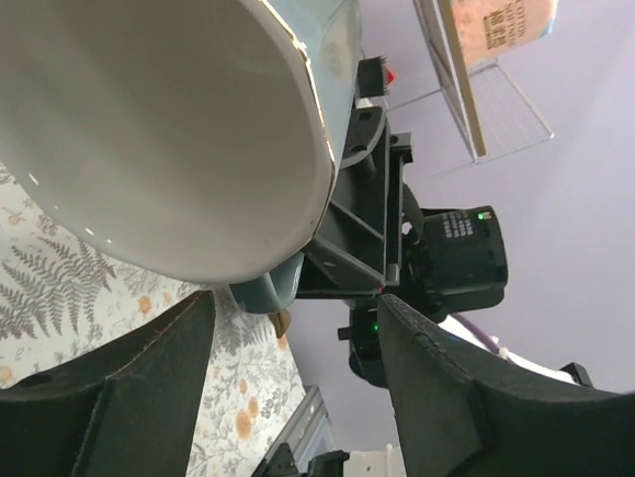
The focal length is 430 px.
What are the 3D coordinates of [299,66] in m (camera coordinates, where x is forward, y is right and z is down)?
(0.075, -0.003, -0.030)

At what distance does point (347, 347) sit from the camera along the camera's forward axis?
0.852 metres

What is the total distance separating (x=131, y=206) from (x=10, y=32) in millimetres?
49

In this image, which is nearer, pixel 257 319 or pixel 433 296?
pixel 433 296

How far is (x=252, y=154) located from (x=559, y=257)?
729 mm

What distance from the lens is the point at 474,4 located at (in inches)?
17.95

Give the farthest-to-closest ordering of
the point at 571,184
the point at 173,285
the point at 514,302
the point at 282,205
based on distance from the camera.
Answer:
the point at 514,302, the point at 571,184, the point at 173,285, the point at 282,205

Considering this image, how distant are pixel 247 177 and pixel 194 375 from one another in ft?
0.194

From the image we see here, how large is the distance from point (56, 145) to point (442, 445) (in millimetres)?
117

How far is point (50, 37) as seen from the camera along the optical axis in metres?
0.104

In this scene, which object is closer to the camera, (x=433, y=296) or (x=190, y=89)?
(x=190, y=89)

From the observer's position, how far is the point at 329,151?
8.6cm

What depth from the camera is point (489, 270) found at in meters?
0.274

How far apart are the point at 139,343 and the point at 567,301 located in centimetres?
78.8

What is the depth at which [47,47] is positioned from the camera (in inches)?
4.10

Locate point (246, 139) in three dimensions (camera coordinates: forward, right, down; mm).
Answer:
(134, -22, -31)

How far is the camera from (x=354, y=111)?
23.8cm

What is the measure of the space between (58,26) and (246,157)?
5.7cm

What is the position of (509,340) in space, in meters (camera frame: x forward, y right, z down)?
(0.765, 0.338, 0.180)

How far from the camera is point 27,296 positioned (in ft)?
1.221

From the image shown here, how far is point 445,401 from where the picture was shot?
79 millimetres

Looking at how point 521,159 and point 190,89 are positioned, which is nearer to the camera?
point 190,89

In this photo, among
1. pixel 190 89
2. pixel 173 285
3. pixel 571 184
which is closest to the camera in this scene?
pixel 190 89
